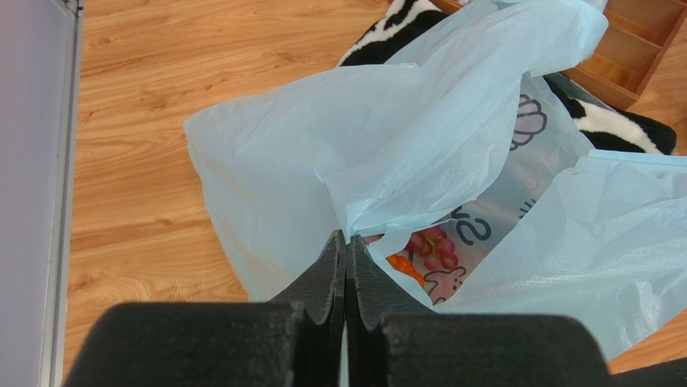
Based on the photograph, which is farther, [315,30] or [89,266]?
[315,30]

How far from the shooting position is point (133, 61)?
488 millimetres

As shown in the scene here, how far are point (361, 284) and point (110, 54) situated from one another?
57.6 centimetres

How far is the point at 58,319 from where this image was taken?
0.414 metres

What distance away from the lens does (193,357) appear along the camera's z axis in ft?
0.101

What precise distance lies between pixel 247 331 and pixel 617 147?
1.607 feet

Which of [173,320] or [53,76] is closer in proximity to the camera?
[173,320]

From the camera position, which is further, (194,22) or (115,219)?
(194,22)

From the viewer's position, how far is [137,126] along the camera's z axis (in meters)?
0.452

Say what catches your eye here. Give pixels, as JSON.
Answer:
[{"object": "bag", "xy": [387, 145]}]

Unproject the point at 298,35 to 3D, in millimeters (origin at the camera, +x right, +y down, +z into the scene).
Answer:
(-71, -231, 496)

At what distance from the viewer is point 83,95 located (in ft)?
1.543

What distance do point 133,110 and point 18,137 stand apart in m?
0.142

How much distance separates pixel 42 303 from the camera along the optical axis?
42.3 centimetres

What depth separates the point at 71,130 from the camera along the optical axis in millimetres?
500

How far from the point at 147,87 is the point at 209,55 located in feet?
0.309

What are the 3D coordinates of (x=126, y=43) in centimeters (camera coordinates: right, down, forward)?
(-32.1, -22.1, 49.8)

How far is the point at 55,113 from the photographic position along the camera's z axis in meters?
0.510
